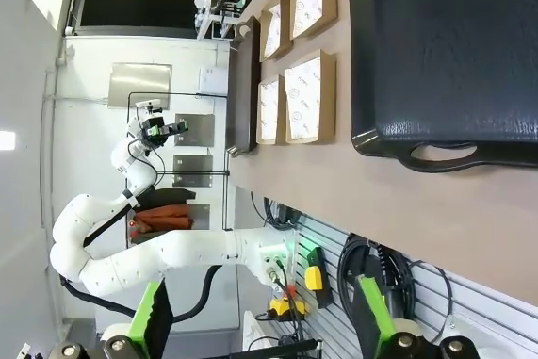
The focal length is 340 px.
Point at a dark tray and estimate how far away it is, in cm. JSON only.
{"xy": [452, 33], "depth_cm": 27.0}
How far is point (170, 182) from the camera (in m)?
4.225
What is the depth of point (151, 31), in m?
4.055
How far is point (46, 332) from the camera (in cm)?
325.7
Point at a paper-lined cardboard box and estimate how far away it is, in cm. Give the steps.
Position in the image: (272, 89)
Edges: (271, 78), (271, 144)
Size in the image = 144 - 78 = 66 px
True size ≈ 15.5 cm
Depth = focal length * true size / size in the image = 340 * 15.5 / 66 = 79.8 cm
